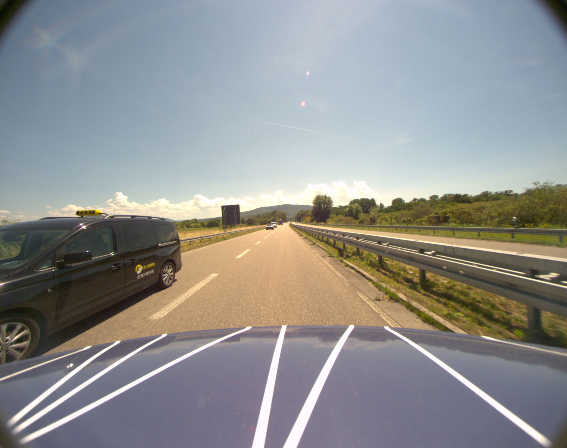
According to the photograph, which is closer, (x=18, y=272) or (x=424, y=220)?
(x=18, y=272)

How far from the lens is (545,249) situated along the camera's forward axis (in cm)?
906

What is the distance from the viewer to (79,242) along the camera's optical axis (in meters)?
3.18

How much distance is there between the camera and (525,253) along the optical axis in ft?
27.4

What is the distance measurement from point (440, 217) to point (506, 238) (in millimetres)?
17069

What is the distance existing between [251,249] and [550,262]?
12945 mm

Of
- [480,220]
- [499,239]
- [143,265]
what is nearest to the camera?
[143,265]

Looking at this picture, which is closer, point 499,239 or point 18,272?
point 18,272

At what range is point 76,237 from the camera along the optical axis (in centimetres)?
326

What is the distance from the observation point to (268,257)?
975cm

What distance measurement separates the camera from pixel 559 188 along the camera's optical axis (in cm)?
2190

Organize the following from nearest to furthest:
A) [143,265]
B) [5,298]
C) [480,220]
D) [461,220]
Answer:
[5,298] < [143,265] < [461,220] < [480,220]

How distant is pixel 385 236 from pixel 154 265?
60.2 feet

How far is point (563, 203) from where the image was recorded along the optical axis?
62.8 feet

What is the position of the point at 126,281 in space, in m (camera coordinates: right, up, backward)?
(-2.95, -1.02, -3.71)

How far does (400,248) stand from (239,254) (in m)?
8.18

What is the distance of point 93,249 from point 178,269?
7.24 feet

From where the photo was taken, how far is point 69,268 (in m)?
2.83

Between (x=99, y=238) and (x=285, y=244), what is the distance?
41.6 feet

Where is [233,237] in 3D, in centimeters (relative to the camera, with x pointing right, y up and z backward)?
(-626, -141, -2450)

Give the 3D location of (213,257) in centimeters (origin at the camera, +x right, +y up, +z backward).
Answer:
(-373, -163, -1044)

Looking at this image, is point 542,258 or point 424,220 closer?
point 542,258

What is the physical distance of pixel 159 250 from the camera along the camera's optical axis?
490 centimetres
